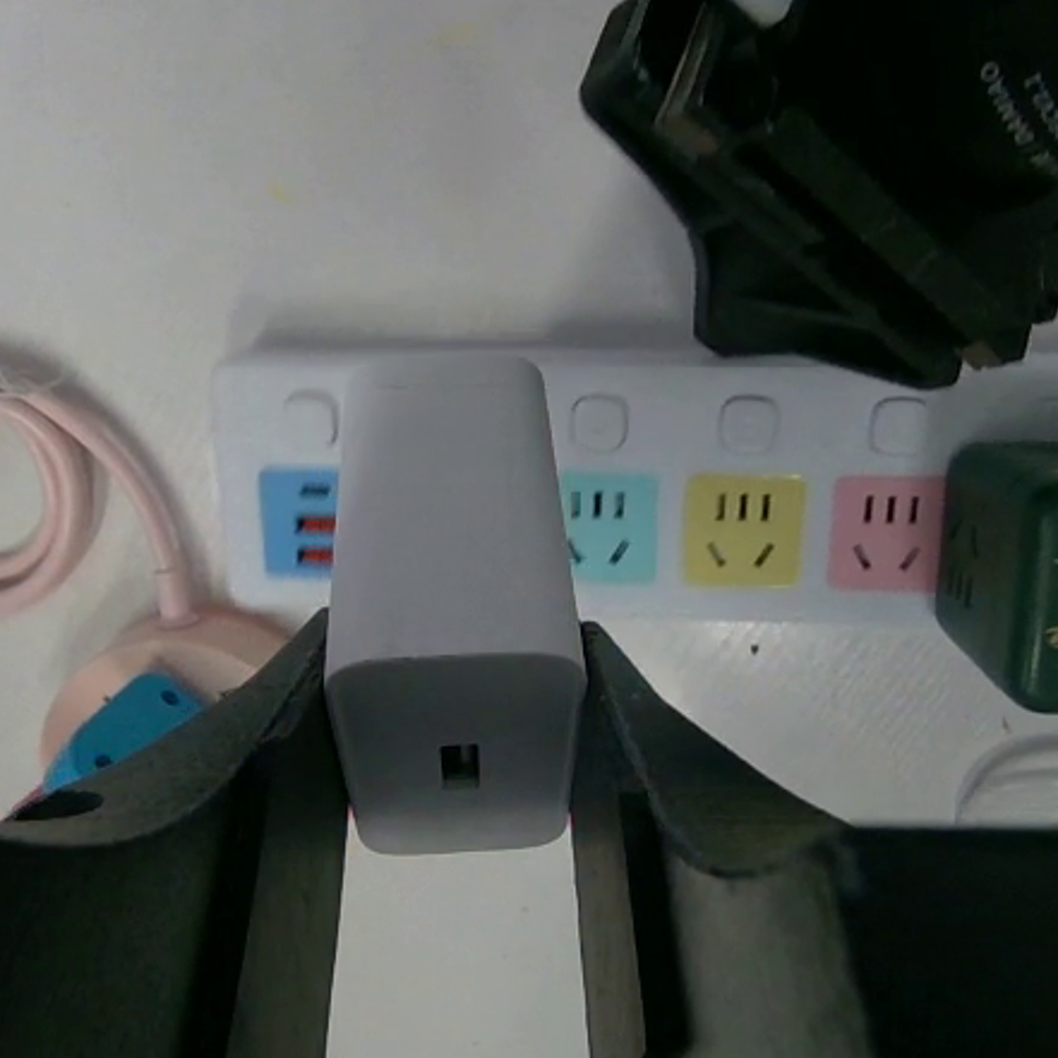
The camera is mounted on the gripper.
Does a push to the left in the image carry the white power strip toward or away from the white charger? toward
To move the view from the white power strip over to the white charger, should the frame pan left or right? left
If the image is read out row by row starting from the top, is the white charger reached before the white power strip? no
Suppose a depth sensor read the white charger as exactly as far away as the white power strip, and the reading for the white power strip was accurate. Was the reading for the white charger too high or too low? too high
If you swept your eyes down from the top edge of the picture, which of the white charger or the white power strip would you come to first? the white power strip
